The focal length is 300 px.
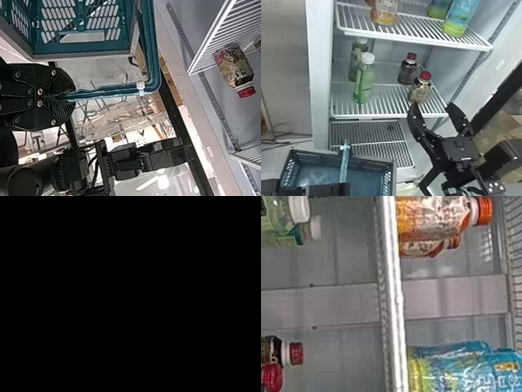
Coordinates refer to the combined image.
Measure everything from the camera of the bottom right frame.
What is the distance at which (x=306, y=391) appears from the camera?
24.55 inches

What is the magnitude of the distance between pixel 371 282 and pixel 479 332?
265 millimetres

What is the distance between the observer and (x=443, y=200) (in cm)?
35.7

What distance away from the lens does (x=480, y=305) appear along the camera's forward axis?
64.7 cm

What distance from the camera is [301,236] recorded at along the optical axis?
47.0 cm

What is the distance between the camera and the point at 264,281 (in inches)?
24.94

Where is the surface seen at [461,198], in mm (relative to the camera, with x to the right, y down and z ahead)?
(83, -115, 361)

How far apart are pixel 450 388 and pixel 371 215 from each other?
428mm

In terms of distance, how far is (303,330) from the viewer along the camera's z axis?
0.631m

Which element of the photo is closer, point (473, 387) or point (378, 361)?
point (473, 387)

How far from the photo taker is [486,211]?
376 mm

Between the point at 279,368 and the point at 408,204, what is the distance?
0.256m

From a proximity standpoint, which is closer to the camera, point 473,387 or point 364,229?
point 473,387

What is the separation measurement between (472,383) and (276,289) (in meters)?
0.460

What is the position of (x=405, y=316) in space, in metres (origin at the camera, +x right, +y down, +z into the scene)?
(0.029, 0.048, 0.636)

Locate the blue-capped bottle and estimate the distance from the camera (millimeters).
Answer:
(488, 381), 357 millimeters

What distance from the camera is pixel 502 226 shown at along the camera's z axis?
666 millimetres
